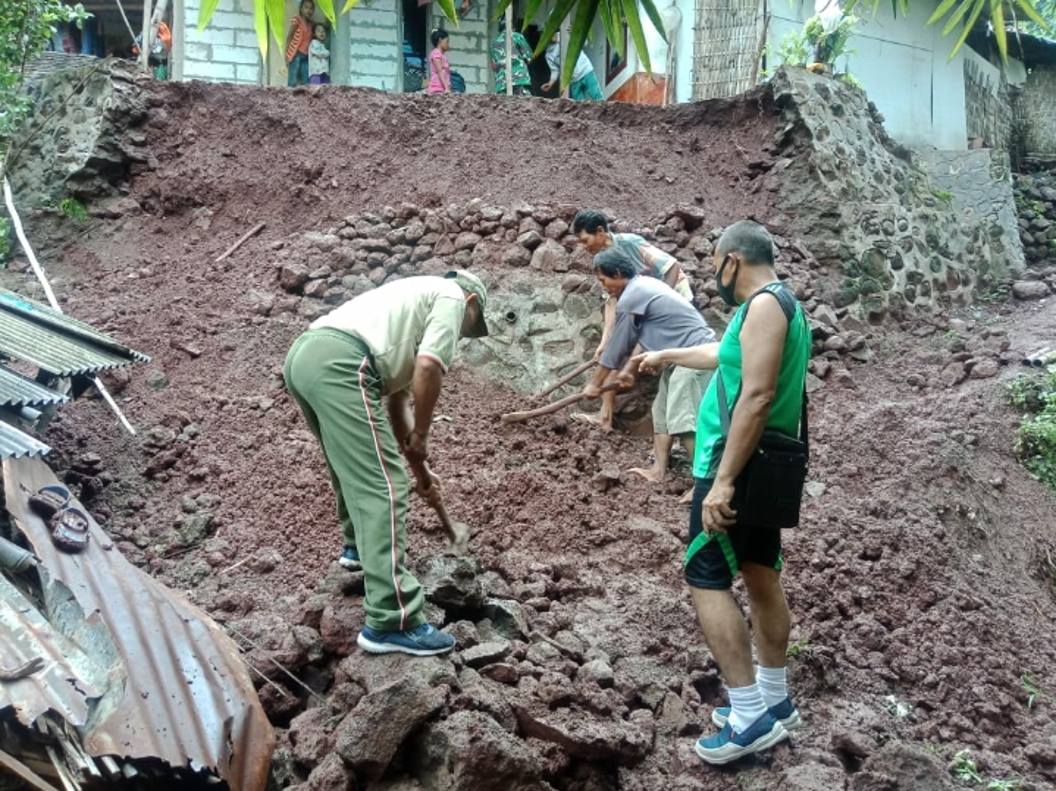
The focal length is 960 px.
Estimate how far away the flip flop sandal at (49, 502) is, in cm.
405.9
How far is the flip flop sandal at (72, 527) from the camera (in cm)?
401.6
